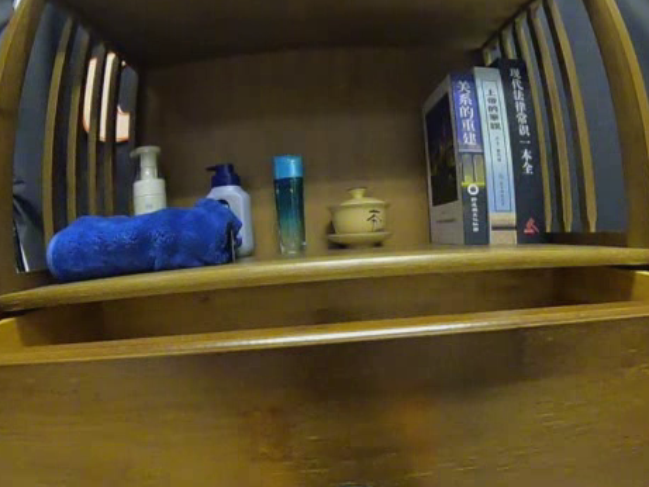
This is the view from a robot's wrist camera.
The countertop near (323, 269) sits 31.5 cm from the camera.
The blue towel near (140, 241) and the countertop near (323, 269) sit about 17.3 cm from each other.
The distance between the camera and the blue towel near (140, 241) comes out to 38.0 cm.
